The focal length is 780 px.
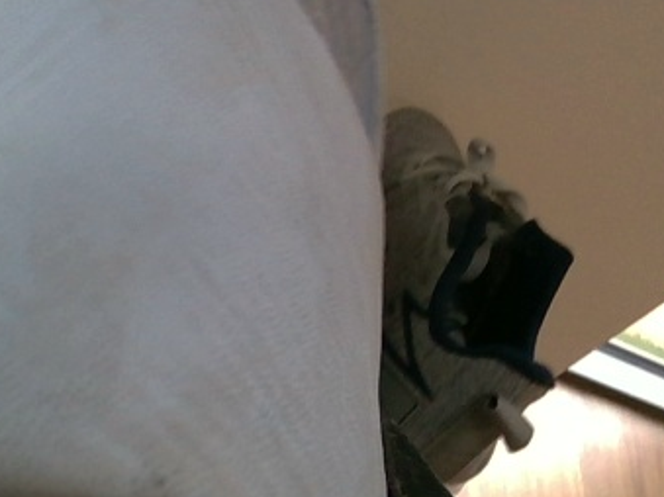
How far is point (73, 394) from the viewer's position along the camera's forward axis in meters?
0.055

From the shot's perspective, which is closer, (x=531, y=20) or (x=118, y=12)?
(x=118, y=12)

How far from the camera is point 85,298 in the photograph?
0.192 feet

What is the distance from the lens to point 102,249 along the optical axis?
0.199ft

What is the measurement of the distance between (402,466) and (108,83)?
1.92 inches

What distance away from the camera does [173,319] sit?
0.061 m

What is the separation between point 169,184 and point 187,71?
0.050 feet

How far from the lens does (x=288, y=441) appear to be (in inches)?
2.65

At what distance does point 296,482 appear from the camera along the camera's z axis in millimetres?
67

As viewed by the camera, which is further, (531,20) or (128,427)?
(531,20)

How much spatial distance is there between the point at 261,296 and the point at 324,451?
0.051 ft

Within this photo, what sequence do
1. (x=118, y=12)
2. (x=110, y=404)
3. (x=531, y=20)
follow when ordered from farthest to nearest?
(x=531, y=20), (x=118, y=12), (x=110, y=404)

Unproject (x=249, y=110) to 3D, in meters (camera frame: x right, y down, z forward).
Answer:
(-0.008, -0.014, 0.080)

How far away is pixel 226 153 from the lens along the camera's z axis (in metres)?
0.073

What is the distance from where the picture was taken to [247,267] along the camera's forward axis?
68mm

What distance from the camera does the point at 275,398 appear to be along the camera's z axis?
2.63 inches

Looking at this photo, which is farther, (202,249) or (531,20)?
(531,20)

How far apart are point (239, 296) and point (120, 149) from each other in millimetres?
16

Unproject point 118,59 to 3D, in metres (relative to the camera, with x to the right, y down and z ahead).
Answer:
(-0.020, -0.018, 0.072)

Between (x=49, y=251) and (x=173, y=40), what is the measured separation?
29 mm

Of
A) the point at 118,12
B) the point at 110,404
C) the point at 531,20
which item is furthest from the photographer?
the point at 531,20

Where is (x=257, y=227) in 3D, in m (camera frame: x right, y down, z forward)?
(-0.007, -0.002, 0.071)
